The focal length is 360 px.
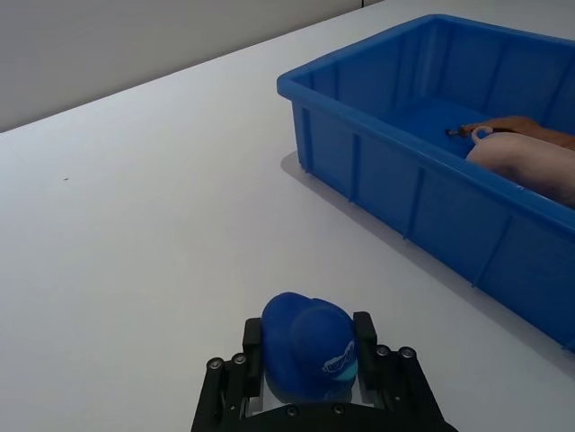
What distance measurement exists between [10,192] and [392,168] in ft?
0.921

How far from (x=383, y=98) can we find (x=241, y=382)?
0.241 meters

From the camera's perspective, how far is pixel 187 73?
1.381ft

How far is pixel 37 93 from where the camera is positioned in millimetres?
353

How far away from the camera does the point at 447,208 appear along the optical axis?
0.578ft

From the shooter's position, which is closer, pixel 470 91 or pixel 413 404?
pixel 413 404

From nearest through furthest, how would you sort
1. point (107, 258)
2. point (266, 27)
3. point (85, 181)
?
point (107, 258)
point (85, 181)
point (266, 27)

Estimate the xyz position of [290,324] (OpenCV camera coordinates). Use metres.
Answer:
(0.001, 0.052, 0.163)

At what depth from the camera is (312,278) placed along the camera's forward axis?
205 mm

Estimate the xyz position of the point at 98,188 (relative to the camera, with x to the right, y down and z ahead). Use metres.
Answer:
(-0.144, -0.016, 0.266)

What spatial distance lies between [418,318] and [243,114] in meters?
0.241

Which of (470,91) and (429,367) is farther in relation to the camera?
(470,91)

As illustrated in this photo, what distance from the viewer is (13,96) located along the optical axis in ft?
1.124

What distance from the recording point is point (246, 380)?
0.478 ft

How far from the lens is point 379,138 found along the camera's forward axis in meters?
0.180

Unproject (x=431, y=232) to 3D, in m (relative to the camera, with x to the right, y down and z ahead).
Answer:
(0.079, 0.012, 0.197)

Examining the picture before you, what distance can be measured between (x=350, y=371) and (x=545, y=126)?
238 millimetres

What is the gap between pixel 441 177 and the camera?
163mm

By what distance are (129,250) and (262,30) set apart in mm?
373

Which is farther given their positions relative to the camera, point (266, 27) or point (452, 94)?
point (266, 27)

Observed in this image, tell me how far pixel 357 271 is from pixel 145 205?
0.508ft

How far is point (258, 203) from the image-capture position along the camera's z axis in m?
0.251

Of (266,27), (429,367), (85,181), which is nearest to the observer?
(429,367)
